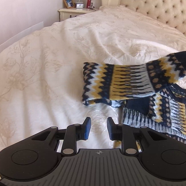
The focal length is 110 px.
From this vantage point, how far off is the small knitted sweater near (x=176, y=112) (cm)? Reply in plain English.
About 25.4 cm.
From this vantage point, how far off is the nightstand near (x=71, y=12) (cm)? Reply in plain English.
About 119.4 cm.
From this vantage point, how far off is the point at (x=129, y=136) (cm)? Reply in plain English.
About 7.5 cm.
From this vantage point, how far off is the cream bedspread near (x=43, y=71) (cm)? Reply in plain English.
About 26.2 cm.
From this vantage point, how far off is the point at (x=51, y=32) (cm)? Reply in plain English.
About 39.6 cm.
